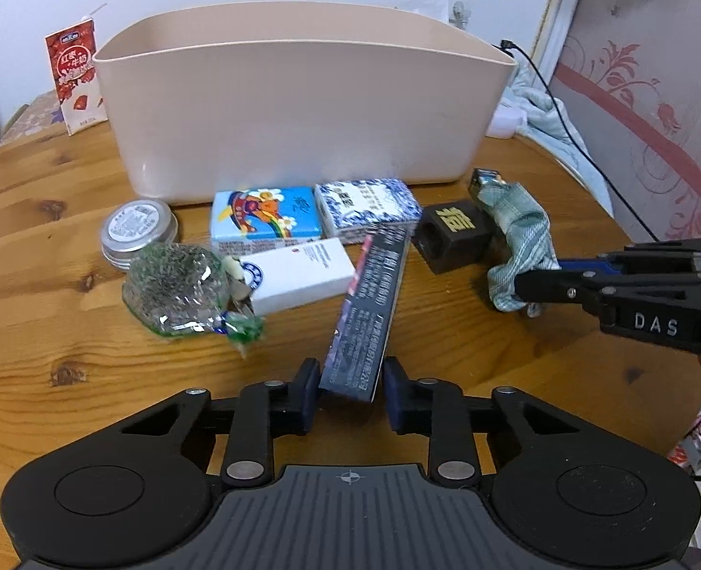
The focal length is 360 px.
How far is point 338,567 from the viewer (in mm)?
39

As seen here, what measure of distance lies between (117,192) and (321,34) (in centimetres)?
25.1

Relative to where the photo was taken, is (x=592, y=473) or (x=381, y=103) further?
(x=381, y=103)

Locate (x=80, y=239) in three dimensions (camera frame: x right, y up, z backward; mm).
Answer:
(-191, 31, -199)

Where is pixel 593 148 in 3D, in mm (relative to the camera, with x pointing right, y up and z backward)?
(538, 300, -614)

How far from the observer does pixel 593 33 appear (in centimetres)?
49.6

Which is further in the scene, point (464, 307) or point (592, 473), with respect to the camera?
point (464, 307)

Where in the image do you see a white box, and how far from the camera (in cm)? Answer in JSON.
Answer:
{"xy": [300, 273], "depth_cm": 18.7}

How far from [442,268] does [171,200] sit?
18.1 cm

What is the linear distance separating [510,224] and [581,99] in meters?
0.714

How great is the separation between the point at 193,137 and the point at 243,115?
1.26 inches

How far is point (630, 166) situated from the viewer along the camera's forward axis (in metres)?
0.538

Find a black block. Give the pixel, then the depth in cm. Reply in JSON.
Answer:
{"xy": [453, 236], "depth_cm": 19.8}

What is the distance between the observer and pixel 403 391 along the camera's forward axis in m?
0.108

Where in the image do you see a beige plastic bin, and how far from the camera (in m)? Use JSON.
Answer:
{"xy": [300, 115], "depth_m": 0.184}

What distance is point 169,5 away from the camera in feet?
1.251

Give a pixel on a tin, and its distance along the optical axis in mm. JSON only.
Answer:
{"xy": [139, 227], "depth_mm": 186}

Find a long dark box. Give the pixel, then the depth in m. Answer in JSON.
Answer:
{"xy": [371, 307], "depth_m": 0.163}

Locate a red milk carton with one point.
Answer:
(74, 77)

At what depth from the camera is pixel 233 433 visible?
0.073m

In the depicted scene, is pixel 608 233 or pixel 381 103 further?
pixel 608 233

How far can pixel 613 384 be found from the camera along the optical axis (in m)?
0.182

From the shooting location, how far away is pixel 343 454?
146 millimetres
